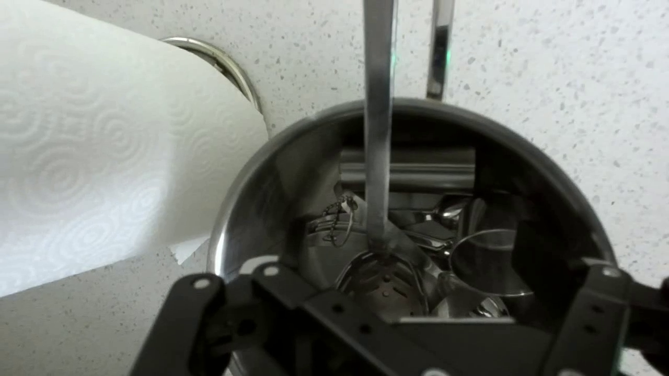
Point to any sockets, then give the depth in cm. The camera can't see the sockets from here.
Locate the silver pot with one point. (256, 219)
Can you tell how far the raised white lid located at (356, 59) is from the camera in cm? The camera can't see the raised white lid from here.
